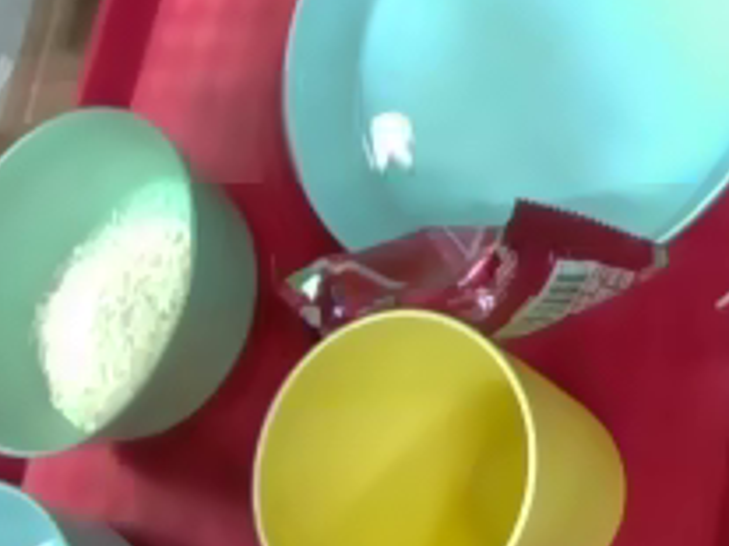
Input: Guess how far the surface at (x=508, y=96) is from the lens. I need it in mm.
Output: About 379 millimetres
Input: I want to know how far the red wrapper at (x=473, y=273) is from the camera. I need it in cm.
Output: About 29.7 centimetres
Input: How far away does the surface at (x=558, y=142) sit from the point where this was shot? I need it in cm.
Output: About 36.4 centimetres
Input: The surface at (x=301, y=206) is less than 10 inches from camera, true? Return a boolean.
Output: False
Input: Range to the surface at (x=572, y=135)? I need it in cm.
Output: About 36.1 centimetres
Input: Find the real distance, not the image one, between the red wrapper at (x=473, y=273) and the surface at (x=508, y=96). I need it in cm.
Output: About 10.3 centimetres
